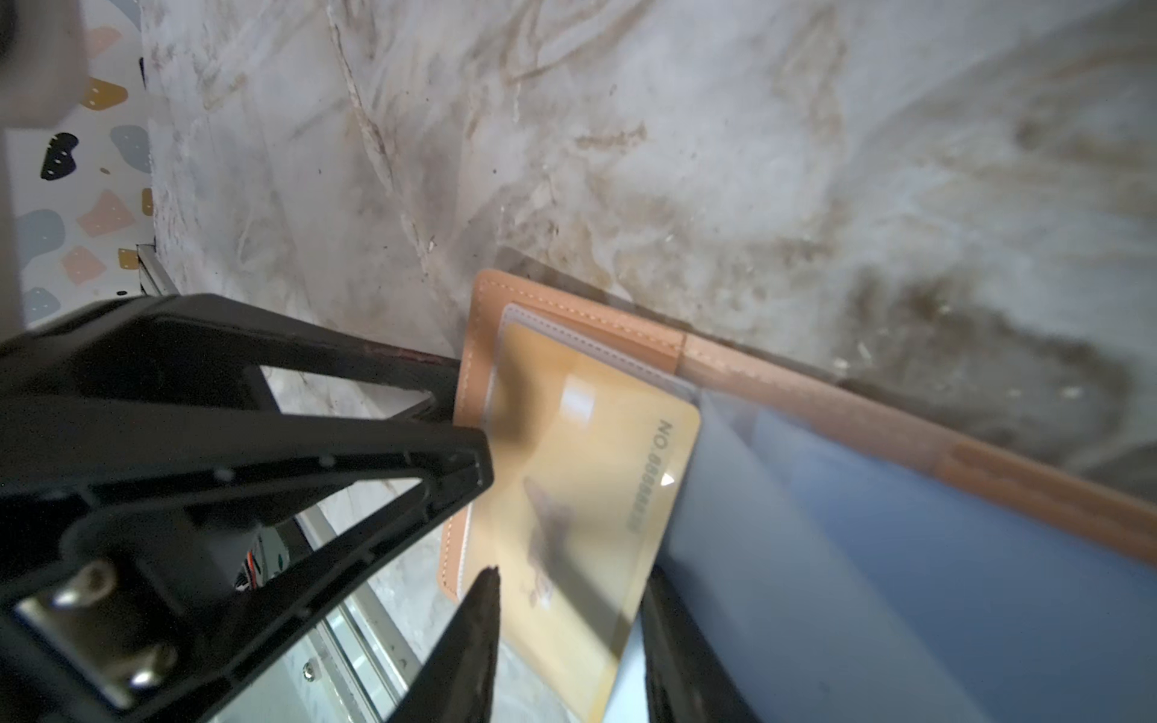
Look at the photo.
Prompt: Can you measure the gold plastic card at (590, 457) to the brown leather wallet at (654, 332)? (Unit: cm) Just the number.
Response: 3.0

